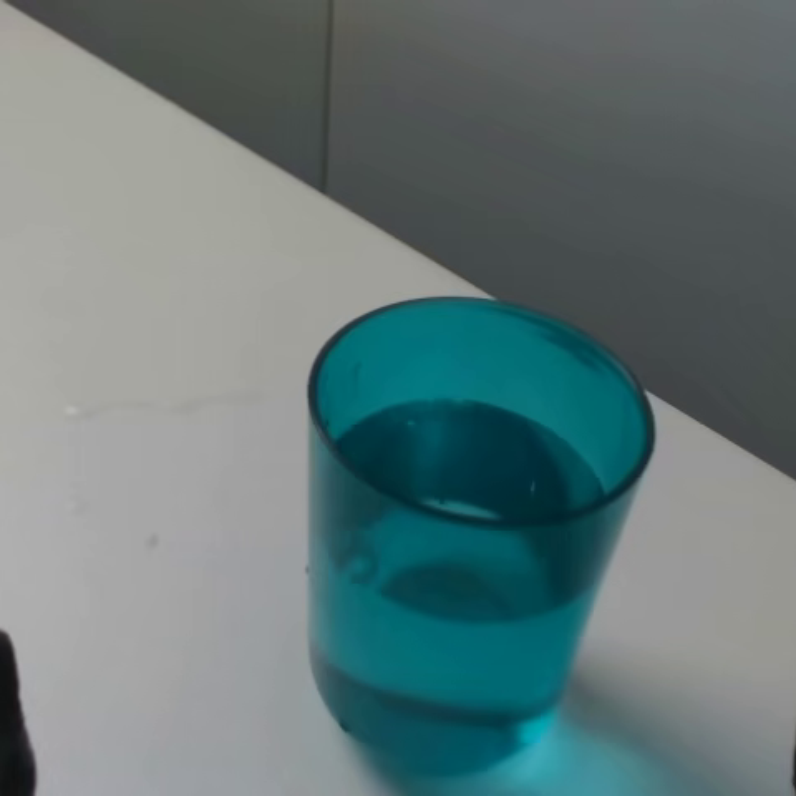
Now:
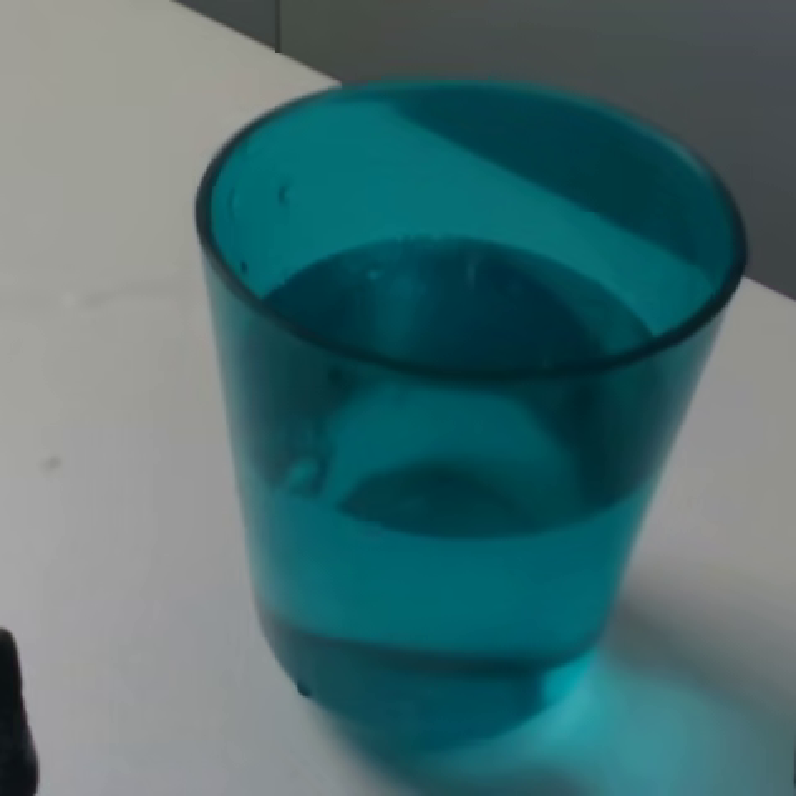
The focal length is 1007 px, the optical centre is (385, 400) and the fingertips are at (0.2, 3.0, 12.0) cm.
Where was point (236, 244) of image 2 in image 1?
[326, 408]
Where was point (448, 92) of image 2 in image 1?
[475, 307]
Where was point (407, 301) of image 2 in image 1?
[436, 443]
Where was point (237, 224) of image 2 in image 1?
[328, 395]
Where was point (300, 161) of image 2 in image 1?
[372, 349]
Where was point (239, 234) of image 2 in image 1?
[328, 401]
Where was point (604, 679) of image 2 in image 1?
[563, 734]
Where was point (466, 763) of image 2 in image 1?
[457, 790]
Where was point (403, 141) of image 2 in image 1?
[442, 336]
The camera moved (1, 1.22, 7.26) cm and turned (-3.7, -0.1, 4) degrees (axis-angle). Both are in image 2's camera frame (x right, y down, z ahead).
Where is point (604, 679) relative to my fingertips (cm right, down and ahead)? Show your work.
Same point in image 1: (563, 734)
Lens distortion: small
Corrected for the turn = (563, 734) rotated by (3.7, 0.1, -4) degrees = (582, 650)
Disparity in y = 650 - 679 = -29 px
Pixels from centre = 650 - 400 = 250 px
Depth = (focal length * move down - pixels from centre * move ahead) / disparity = (1007 * 1.22 - 250 * 7.26) / (-29) = (1228.54 - 1815) / (-29) = -586.46 / (-29) = 20.2 cm
Right of the camera = (x - centre x) * depth / focal length = (604 - 385) * 20.2 / 1007 = 4.4 cm
Down from the camera = (y - centre y) * depth / focal length = (679 - 400) * 20.2 / 1007 = 5.6 cm
Offset = (right, down, depth) - fingertips = (4.4, 5.6, 20.2) - (0.2, 3.0, 12.0) = (4.2, 2.6, 8.2) cm
Between the fingers? no
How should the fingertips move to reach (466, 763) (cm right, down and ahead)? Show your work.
Same point in image 1: (457, 790)
Lens distortion: small
Corrected for the turn = (457, 790) rotated by (3.7, 0.1, -4) degrees = (481, 711)
Disparity in y = 711 - 763 = -52 px
Pixels from centre = 711 - 400 = 311 px
Depth = (focal length * move down - pixels from centre * move ahead) / disparity = (1007 * 1.22 - 311 * 7.26) / (-52) = (1228.54 - 2257.86) / (-52) = -1029.32 / (-52) = 19.8 cm
Right of the camera = (x - centre x) * depth / focal length = (466 - 385) * 19.8 / 1007 = 1.6 cm
Down from the camera = (y - centre y) * depth / focal length = (763 - 400) * 19.8 / 1007 = 7.1 cm
Offset = (right, down, depth) - fingertips = (1.6, 7.1, 19.8) - (0.2, 3.0, 12.0) = (1.4, 4.1, 7.8) cm
Between the fingers? no
